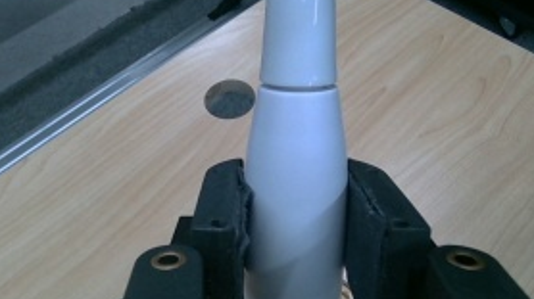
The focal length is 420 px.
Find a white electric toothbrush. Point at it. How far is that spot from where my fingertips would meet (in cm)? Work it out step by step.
Where the fingertips would meet: pixel (285, 198), depth: about 11.4 cm
White electric toothbrush: pixel (296, 150), depth: about 8.8 cm
Ahead = object depth - fingertip depth = 8.8 - 11.4 = -2.6 cm
Right of the fingertips: about 0.0 cm
Down from the fingertips: about -1.2 cm
Total distance = sqrt(ahead^2 + right^2 + down^2) = sqrt((-2.6)^2 + 0.0^2 + (-1.2)^2) = 2.9 cm
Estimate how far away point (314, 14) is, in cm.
8.6
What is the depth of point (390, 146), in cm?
36.5
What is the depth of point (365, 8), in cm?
45.9
